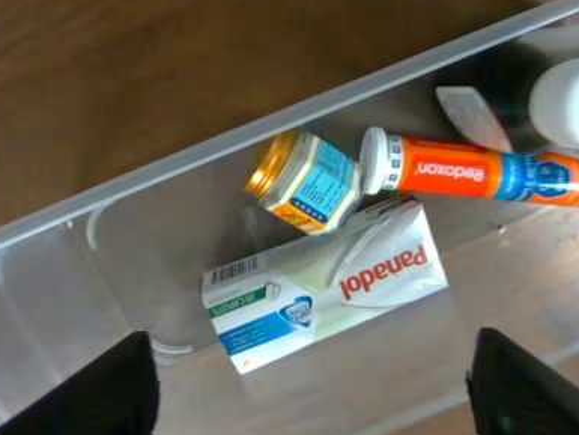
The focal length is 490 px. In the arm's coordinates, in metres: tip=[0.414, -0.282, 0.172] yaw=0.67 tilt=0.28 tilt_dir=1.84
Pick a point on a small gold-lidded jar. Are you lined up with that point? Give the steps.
Small gold-lidded jar: at (306, 175)
Going straight down, the gripper lands at: (283, 197)
Gap right in the picture ≈ 0.011 m
Gap up in the picture ≈ 0.011 m
Picture right, in the arm's axes = (cos(yaw), sin(yaw)) = (cos(0.67), sin(0.67)) = (0.784, 0.621)
Picture up, in the arm's axes = (-sin(yaw), cos(yaw)) = (-0.621, 0.784)
Move = gap right · picture right + gap up · picture up = 0.011 · (0.784, 0.621) + 0.011 · (-0.621, 0.784) = (0.002, 0.015) m
Goal = tip + move = (0.414, -0.282) + (0.002, 0.015) = (0.416, -0.267) m
Length of the move = √(0.002² + 0.015²) = 0.015 m
Lined up (within 0.02 m)? 0.015 < 0.02, so yes
